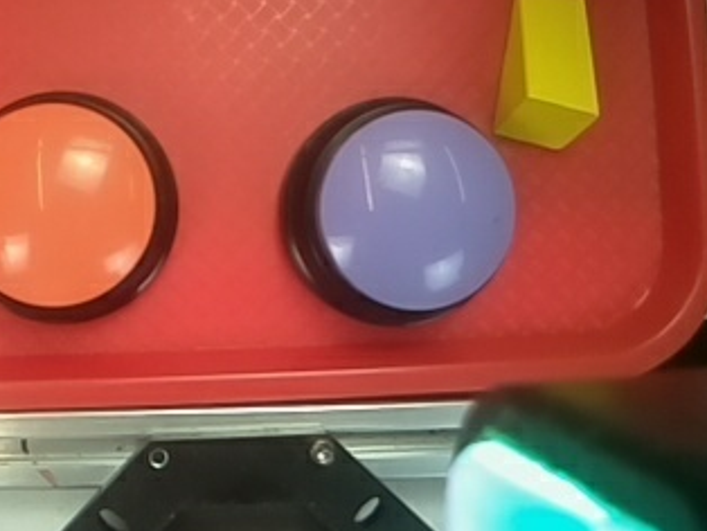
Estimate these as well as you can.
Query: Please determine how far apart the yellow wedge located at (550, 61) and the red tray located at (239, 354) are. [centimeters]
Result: 16.1 cm
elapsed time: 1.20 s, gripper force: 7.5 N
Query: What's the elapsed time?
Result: 1.20 s
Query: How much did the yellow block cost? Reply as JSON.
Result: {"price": null, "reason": "can't tell from the photo"}
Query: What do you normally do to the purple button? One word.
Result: Press
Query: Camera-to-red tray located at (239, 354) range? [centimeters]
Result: 28.3 cm
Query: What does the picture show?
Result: Two round domed buttons, one orange and one purple, sit on a red tray with a yellow block, with dark equipment and a teal glow along the bottom edge.
